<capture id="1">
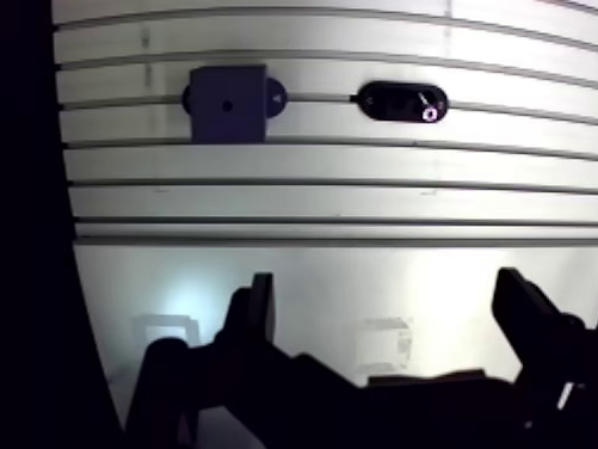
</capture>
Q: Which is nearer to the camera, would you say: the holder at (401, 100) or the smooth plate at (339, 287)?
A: the holder
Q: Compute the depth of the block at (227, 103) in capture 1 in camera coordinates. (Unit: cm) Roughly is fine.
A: 44 centimetres
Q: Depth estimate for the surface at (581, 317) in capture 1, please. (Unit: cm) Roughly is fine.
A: 62 centimetres
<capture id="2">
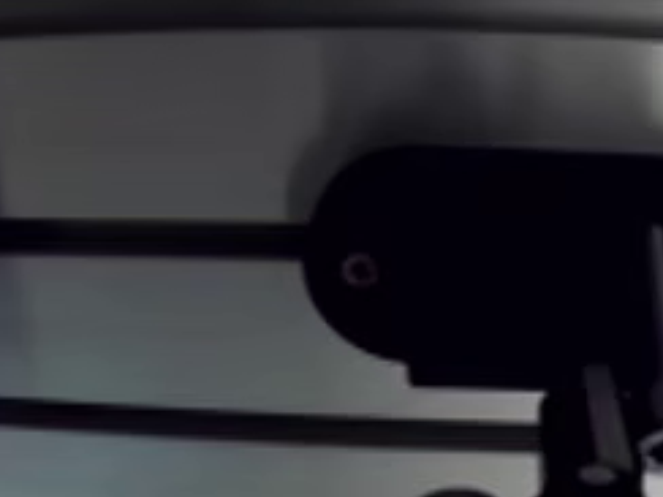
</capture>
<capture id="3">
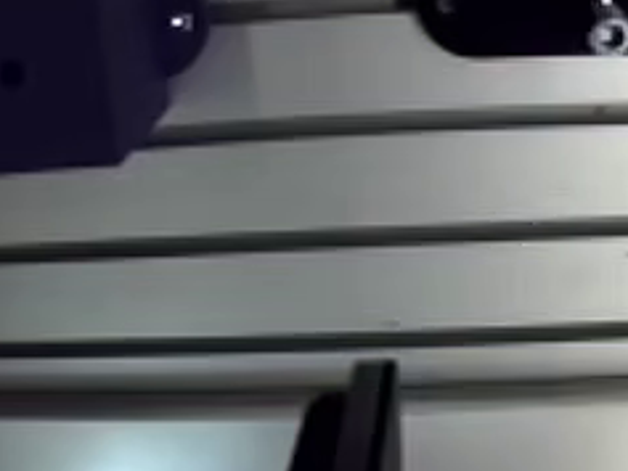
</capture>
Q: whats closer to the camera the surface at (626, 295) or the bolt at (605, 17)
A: the bolt at (605, 17)
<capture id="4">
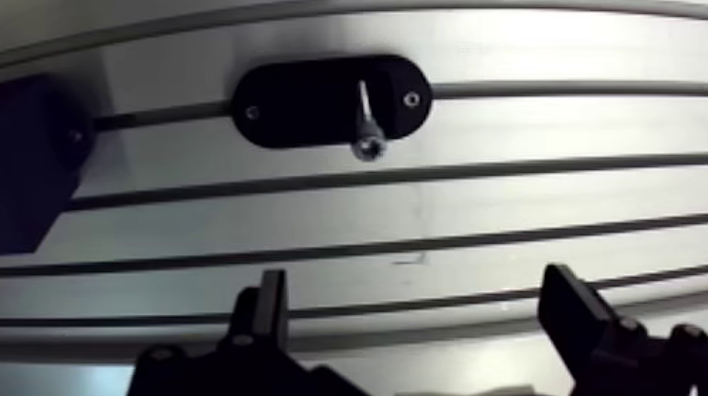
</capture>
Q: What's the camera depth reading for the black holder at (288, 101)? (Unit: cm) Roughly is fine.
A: 27 centimetres
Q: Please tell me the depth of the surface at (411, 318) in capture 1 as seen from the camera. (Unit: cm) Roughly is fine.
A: 61 centimetres
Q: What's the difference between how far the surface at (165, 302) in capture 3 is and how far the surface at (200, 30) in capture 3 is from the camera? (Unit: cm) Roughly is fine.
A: 6 centimetres
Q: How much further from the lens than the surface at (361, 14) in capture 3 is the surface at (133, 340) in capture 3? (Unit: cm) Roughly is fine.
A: 8 centimetres
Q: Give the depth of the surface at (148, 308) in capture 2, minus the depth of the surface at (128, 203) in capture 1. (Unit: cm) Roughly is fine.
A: -32 centimetres
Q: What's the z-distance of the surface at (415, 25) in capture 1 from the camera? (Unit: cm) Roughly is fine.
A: 47 centimetres
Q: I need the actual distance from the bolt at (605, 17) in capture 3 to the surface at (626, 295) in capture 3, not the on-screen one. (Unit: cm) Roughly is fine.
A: 14 centimetres
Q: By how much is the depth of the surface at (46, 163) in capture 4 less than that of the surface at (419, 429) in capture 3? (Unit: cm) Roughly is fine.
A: 20 centimetres
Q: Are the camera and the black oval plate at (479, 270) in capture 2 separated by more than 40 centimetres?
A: no
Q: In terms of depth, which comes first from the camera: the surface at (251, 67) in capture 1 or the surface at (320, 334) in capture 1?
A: the surface at (251, 67) in capture 1
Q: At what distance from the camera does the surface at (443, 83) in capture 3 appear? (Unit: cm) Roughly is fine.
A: 40 centimetres
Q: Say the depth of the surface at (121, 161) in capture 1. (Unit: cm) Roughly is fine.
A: 53 centimetres
